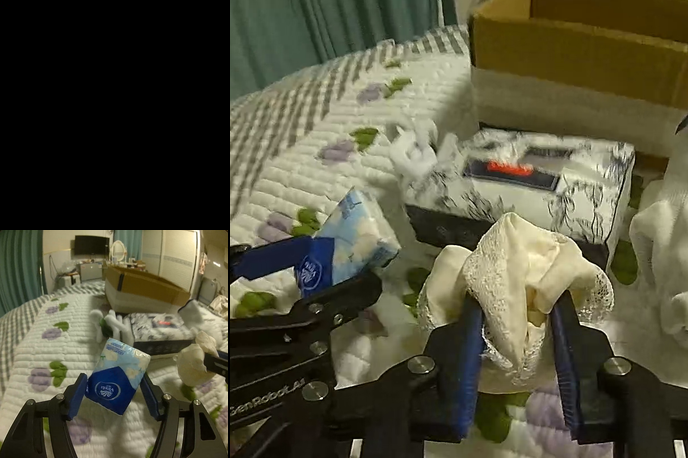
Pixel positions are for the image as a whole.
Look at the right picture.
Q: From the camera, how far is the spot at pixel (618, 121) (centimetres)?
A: 21 cm
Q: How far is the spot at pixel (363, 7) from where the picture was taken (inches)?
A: 69 in
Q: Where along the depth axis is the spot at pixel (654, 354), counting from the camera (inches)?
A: 5 in
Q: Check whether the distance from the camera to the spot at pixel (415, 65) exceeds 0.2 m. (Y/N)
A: Y
